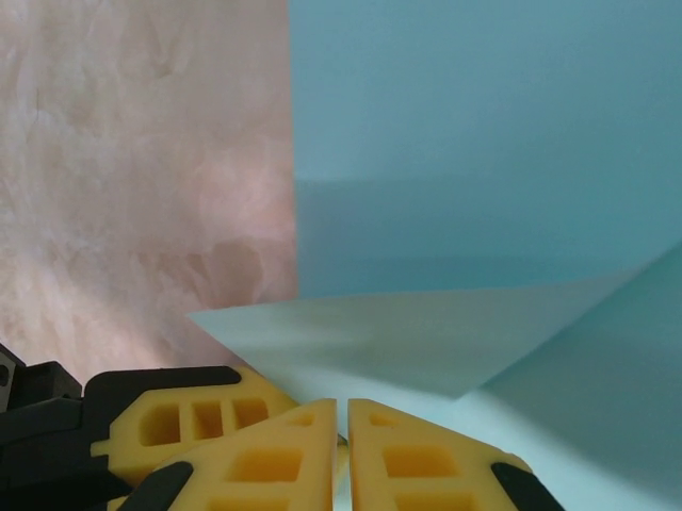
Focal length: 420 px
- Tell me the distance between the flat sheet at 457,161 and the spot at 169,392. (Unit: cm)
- 9.1 cm
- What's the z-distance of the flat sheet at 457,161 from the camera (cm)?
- 9.5 cm
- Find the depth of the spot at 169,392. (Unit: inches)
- 4.2 in
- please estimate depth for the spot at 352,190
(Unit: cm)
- 11.2 cm
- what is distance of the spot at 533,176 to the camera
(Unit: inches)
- 3.4 in
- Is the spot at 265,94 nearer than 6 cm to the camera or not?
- no
